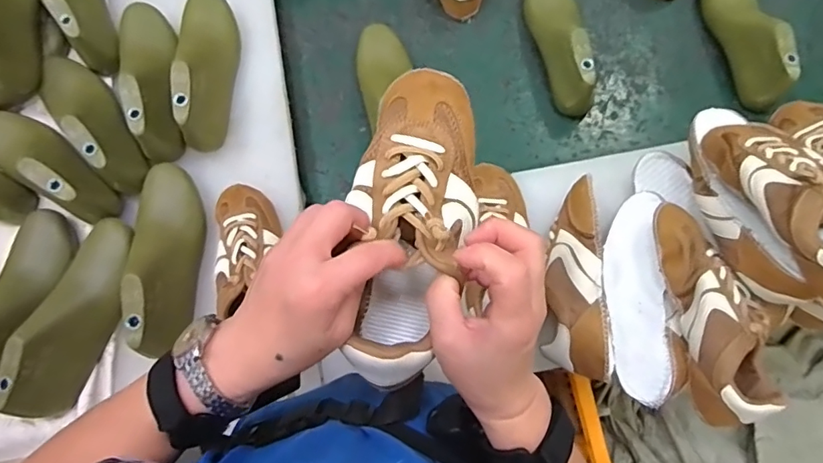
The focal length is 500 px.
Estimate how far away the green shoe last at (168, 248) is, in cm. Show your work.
Edge pixels: (178, 166), (147, 357)
Actual size across the line of sight ~ 22.3 cm
Size in pixels = sqrt((178 - 147)**2 + (357 - 166)**2) = 193 px
Depth = focal length * actual size / size in pixels = 500 * 22.3 / 193 = 57.8 cm
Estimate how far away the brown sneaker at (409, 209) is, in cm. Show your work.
Edge pixels: (415, 69), (407, 381)
Actual size across the line of sight ~ 21.0 cm
Size in pixels = sqrt((415 - 407)**2 + (381 - 69)**2) = 312 px
Depth = focal length * actual size / size in pixels = 500 * 21.0 / 312 = 33.7 cm
